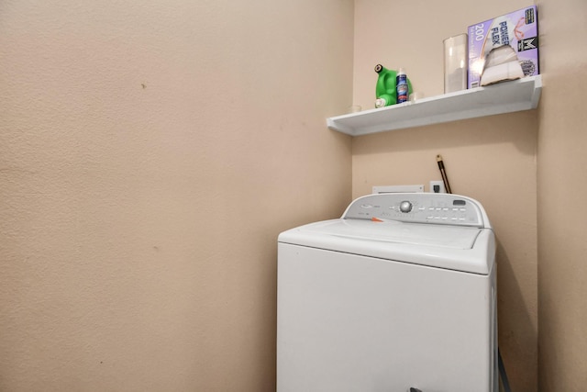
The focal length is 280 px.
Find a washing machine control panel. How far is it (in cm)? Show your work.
Location: (419, 209)
Endpoints: (348, 207), (483, 211)
Apparent size = √((483 − 348)² + (211 − 207)²) = 135 px
Actual size ≈ 57.4 cm
Depth = focal length × actual size / apparent size = 280 × 57.4 / 135 = 119.1 cm
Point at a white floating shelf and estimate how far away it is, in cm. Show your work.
Location: (444, 108)
Endpoints: (328, 127), (541, 90)
Apparent size = √((541 − 328)² + (127 − 90)²) = 216 px
Actual size ≈ 100.6 cm
Depth = focal length × actual size / apparent size = 280 × 100.6 / 216 = 130.4 cm
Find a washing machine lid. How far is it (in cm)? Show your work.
Location: (406, 232)
Endpoints: (280, 234), (492, 236)
Apparent size = √((492 − 280)² + (236 − 234)²) = 212 px
Actual size ≈ 72.6 cm
Depth = focal length × actual size / apparent size = 280 × 72.6 / 212 = 95.9 cm
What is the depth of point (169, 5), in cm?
88.6
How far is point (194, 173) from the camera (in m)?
0.94
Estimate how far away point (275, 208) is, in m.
1.20
